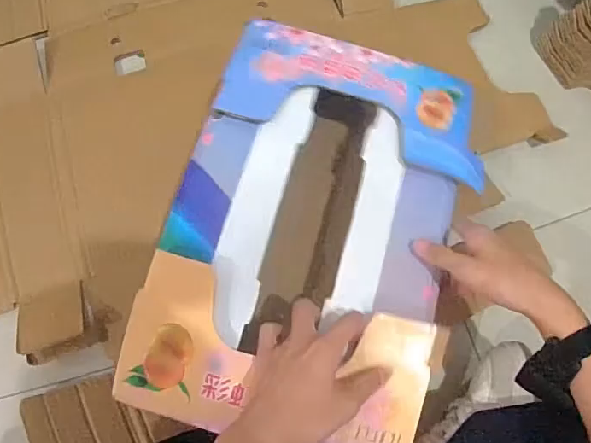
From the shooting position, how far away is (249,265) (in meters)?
0.442

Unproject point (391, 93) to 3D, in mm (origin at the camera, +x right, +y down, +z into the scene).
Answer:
(93, -128, 504)

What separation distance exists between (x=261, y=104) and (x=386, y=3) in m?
0.311

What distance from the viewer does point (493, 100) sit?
648 millimetres

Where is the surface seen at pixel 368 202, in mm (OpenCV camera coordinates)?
(65, -17, 468)

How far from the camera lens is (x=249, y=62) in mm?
504

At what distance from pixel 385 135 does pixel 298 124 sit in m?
0.083

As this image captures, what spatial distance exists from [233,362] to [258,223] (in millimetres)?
122

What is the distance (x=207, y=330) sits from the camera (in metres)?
0.404

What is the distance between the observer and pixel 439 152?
1.577 feet

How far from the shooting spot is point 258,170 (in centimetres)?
47.3

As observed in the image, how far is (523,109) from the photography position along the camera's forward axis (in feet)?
2.121

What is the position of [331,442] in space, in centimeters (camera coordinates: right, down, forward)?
(2.4, 17.6, 39.3)

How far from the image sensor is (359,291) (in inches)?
17.28

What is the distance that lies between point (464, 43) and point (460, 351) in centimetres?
42.1

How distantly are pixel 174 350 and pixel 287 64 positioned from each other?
11.53 inches

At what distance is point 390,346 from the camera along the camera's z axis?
407 mm
